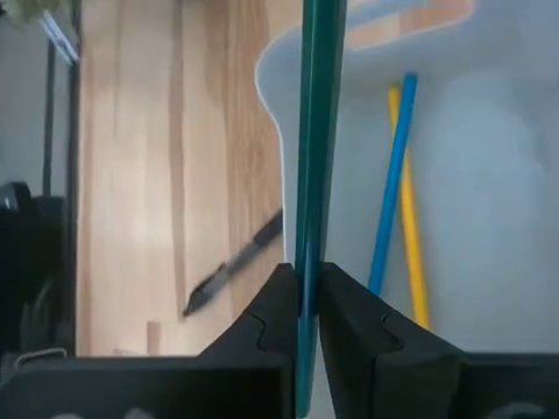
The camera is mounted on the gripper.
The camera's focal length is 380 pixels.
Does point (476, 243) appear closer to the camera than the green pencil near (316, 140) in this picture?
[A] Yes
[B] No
[B] No
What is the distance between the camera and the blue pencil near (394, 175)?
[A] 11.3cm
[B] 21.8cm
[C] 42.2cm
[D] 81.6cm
[B] 21.8cm
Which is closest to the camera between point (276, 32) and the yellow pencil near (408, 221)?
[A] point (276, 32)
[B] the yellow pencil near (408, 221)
[B] the yellow pencil near (408, 221)
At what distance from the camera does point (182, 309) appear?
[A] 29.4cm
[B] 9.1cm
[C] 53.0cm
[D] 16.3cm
[A] 29.4cm
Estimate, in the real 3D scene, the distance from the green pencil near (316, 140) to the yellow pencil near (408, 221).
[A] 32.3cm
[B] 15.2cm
[B] 15.2cm
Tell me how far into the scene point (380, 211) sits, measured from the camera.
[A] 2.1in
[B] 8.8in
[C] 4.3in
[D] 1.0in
[B] 8.8in
